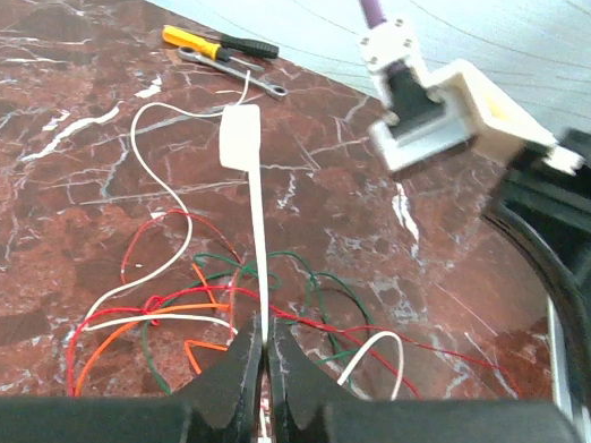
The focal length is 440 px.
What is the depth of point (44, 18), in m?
0.494
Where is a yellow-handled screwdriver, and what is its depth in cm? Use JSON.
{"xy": [172, 34], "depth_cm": 51.4}
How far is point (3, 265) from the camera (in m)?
0.272
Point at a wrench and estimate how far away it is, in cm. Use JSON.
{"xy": [188, 53], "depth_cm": 51.5}
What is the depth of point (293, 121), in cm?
47.0
